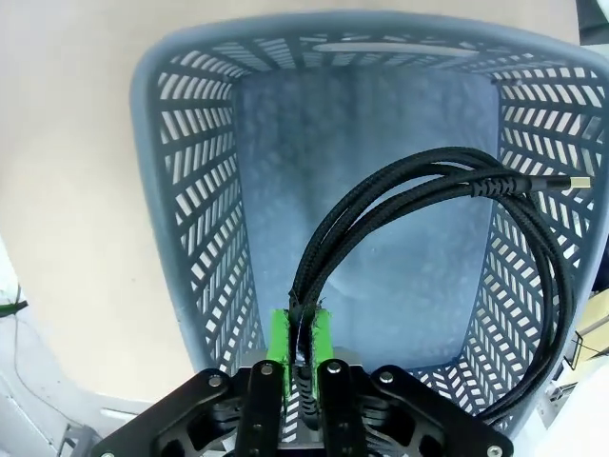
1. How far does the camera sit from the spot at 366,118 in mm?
233 millimetres
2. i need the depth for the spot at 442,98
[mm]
224 millimetres
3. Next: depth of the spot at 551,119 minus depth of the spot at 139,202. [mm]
-103 millimetres
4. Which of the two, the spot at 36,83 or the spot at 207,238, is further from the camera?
the spot at 36,83
